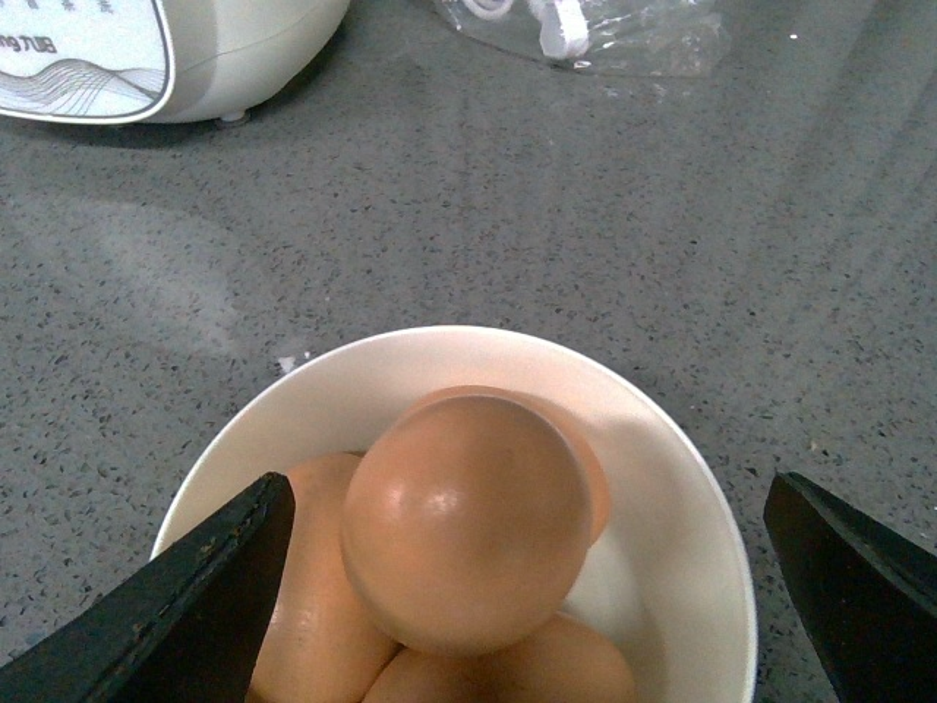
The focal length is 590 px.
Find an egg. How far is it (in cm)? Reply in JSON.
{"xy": [466, 513], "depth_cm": 8.2}
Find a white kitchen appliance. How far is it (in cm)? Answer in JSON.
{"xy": [92, 62], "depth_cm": 23.5}
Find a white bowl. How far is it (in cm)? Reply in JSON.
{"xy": [665, 582], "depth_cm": 12.8}
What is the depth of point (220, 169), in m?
0.273
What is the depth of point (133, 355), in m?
0.202
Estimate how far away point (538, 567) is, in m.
0.086
